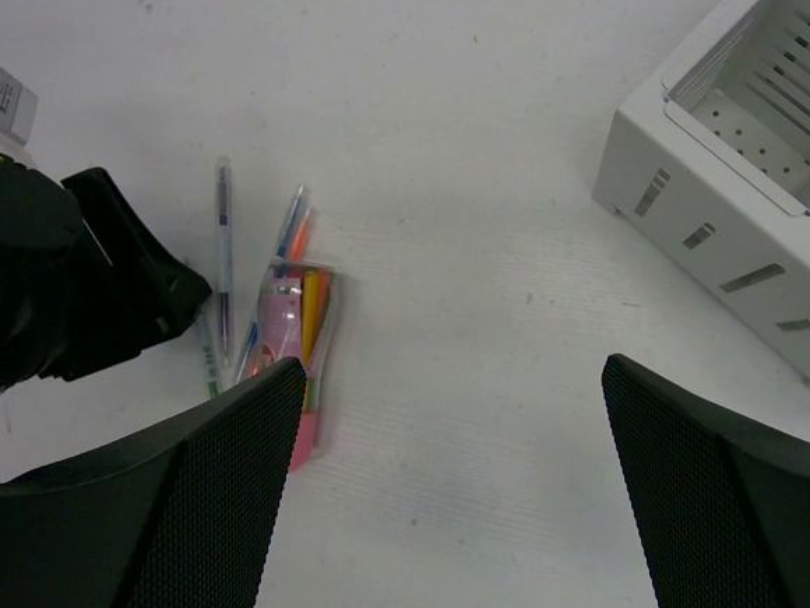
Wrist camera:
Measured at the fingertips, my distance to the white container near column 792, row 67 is 24 centimeters.
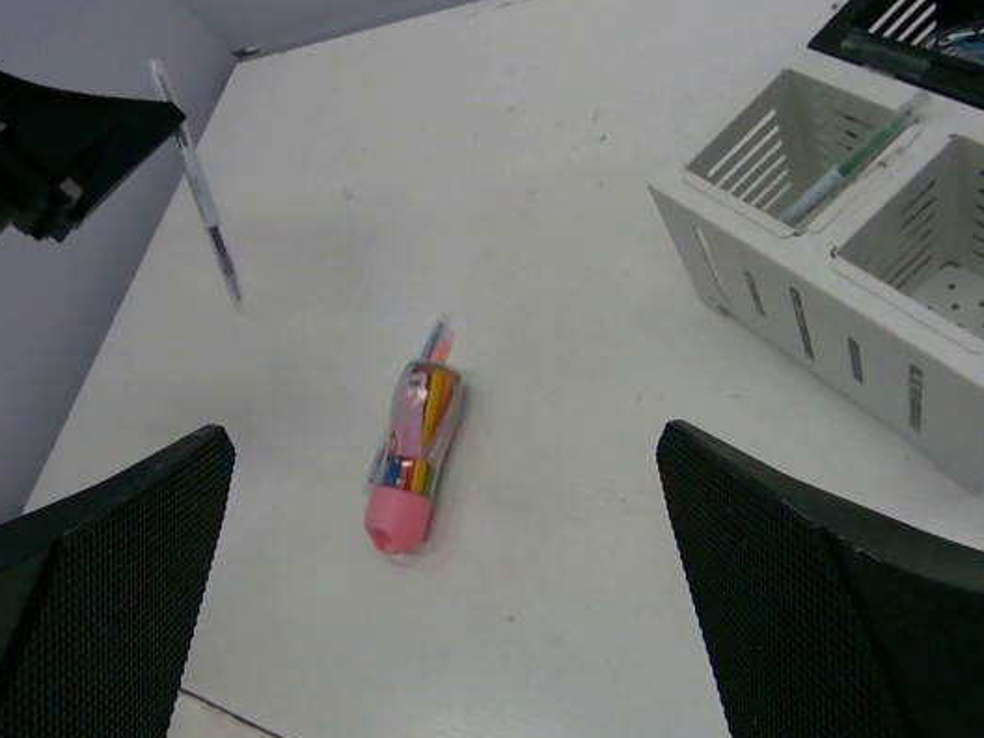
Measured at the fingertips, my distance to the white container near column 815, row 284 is 24 centimeters.
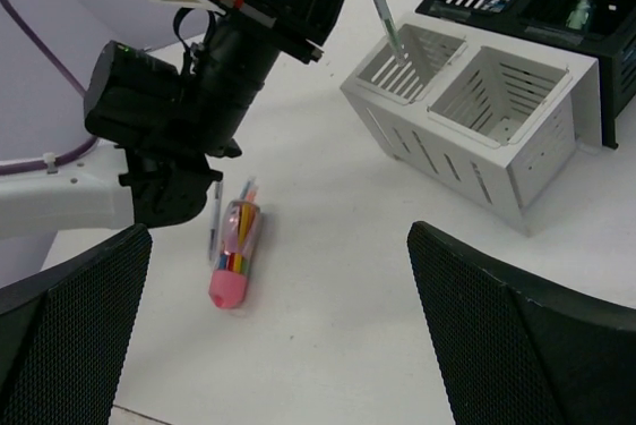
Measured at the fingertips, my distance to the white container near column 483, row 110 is 35 centimeters.
